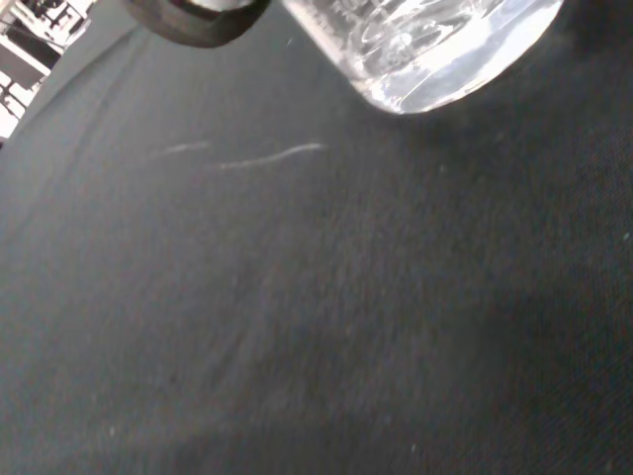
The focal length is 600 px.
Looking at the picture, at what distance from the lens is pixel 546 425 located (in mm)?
96

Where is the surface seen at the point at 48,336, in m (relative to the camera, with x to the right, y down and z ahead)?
(-0.113, 0.041, 0.256)

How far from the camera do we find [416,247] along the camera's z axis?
0.137m

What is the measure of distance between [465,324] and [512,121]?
0.051m

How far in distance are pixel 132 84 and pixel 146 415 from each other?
281 millimetres

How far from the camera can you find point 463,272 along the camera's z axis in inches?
4.89

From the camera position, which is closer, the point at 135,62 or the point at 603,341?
the point at 603,341

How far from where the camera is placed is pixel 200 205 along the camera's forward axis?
228mm

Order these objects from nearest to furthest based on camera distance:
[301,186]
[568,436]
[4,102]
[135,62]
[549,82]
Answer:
[568,436]
[549,82]
[301,186]
[135,62]
[4,102]

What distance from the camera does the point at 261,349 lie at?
0.509ft

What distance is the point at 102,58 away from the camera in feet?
1.707

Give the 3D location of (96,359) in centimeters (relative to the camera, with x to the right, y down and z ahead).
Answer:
(-7.9, 4.3, 21.5)

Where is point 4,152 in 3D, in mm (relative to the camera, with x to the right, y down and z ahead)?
(-306, -83, 593)

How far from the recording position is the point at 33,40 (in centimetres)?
470.3

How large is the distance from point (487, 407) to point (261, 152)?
0.137m

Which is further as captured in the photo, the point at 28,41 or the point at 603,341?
the point at 28,41

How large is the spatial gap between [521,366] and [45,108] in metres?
0.574

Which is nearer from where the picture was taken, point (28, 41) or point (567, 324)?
point (567, 324)

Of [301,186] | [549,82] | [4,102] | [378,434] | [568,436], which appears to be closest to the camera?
[568,436]

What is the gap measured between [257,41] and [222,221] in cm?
11.5

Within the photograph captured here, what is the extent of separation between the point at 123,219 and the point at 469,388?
20.5cm

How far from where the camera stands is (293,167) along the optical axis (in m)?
0.196

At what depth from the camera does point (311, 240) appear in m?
0.167
